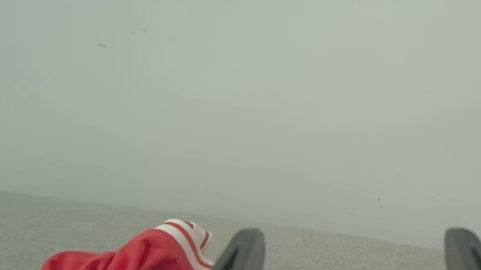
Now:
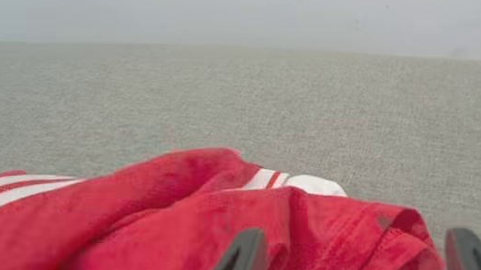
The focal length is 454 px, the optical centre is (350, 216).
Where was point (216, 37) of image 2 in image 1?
[228, 210]
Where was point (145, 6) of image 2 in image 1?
[169, 178]
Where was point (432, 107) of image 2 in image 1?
out of view
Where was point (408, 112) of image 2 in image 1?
out of view
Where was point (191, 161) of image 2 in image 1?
out of view
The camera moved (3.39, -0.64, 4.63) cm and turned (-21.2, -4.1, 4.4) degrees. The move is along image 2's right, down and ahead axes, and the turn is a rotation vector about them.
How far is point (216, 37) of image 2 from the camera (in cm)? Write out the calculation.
In image 1: (228, 210)
Lens distortion: small
Without the rotation = (228, 210) rotated by (21.2, 4.1, -4.4) degrees = (248, 44)
Disparity in x = 248 - 216 = 32 px
Pixels from centre = 248 - 350 = -102 px
Depth = (focal length · move right - pixels from centre · move ahead) / disparity = (454 · 3.39 - (-102) · 4.63) / 32 = (1539.06 - (-472.26)) / 32 = 2011.32 / 32 = 62.9 cm
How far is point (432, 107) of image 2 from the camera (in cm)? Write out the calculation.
In image 1: out of view, so can't triangulate
Depth ≈ 31.8 cm
